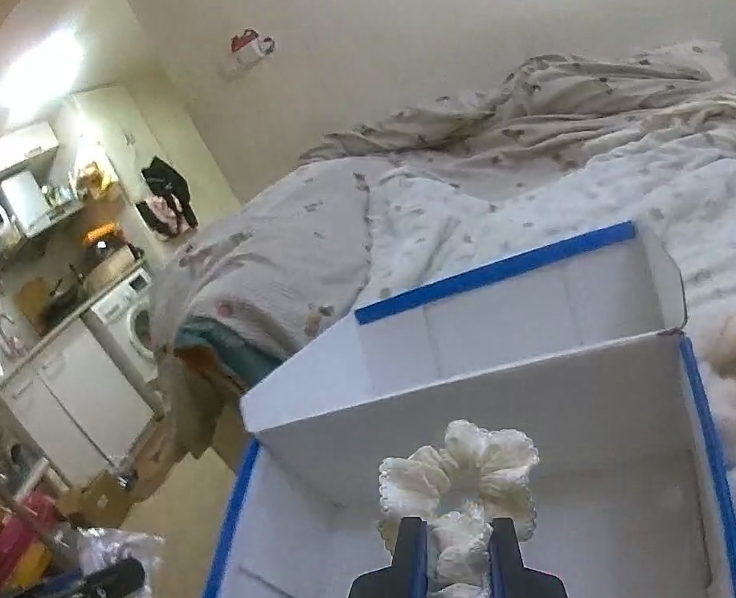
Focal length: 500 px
Report the depth value at the point at 107,186.
Options: 2.950 meters | 1.428 meters
2.950 meters
Identify the one closer to the camera: the point at 728,443 or the point at 472,571.
Options: the point at 472,571 | the point at 728,443
the point at 472,571
Distance, the point at 347,473 to the point at 383,552?
Options: 0.149 meters | 0.076 meters
0.076 meters
distance camera the point at 525,221
Options: 0.513 meters | 0.907 meters
0.907 meters
Range to the point at 383,552?
Options: 0.552 meters | 0.797 meters | 0.382 meters
0.382 meters
How far away does the point at 347,473 sit from the point where this was shot?
Options: 0.642 meters | 0.409 meters | 1.008 meters
0.409 meters
Could you work out the distance between the point at 472,571 and the point at 728,443?
Options: 0.276 meters | 0.425 meters
0.276 meters
Guess how far the point at 187,69 is from the lens.
Options: 1.786 meters | 3.325 meters
1.786 meters
